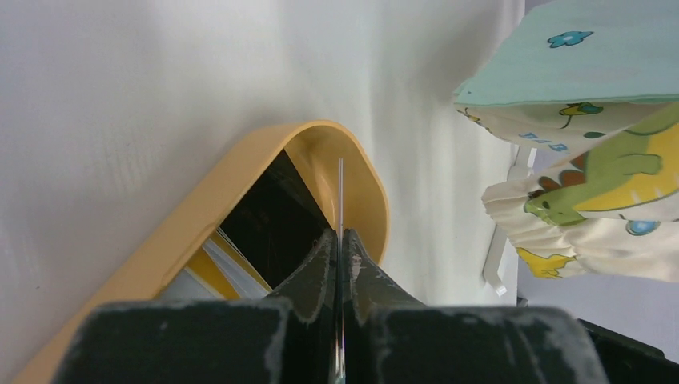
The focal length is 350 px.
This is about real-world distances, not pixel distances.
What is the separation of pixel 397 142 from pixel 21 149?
232 mm

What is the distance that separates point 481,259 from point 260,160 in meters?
0.41

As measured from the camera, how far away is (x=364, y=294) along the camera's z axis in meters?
0.08

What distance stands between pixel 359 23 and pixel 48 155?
0.643ft

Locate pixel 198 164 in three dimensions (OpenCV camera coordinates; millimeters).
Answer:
(-68, -13, 160)

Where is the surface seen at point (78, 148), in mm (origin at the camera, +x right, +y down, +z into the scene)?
(-97, -16, 125)

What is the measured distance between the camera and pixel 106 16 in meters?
0.13

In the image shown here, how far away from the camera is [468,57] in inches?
15.12

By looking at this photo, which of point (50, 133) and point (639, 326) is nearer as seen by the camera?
point (50, 133)

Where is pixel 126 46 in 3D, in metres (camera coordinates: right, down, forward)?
(-0.085, -0.058, 0.134)

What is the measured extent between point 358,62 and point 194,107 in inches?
4.96

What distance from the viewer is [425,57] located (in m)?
0.31

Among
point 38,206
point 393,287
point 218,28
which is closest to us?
point 393,287

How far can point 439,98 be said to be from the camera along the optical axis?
1.114ft

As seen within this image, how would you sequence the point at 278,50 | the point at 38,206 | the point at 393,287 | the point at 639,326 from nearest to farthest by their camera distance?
the point at 393,287 → the point at 38,206 → the point at 278,50 → the point at 639,326

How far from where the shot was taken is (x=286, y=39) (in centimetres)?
19.2

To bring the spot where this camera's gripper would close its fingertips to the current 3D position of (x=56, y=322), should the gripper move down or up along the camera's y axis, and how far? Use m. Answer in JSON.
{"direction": "down", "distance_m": 0.028}

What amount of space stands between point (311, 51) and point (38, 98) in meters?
0.14

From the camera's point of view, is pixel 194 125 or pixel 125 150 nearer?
pixel 125 150

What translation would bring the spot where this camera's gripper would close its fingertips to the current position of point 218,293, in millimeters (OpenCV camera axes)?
(-55, 27, 6)

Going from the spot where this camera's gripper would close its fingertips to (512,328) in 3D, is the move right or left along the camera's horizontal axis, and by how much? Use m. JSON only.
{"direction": "right", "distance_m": 0.017}

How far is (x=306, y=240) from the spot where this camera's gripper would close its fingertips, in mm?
39

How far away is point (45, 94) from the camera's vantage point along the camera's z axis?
0.383 feet

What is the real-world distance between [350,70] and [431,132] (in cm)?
12.7

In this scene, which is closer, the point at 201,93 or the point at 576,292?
the point at 201,93

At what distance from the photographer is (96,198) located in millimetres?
130

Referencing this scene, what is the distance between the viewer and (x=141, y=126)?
0.14m
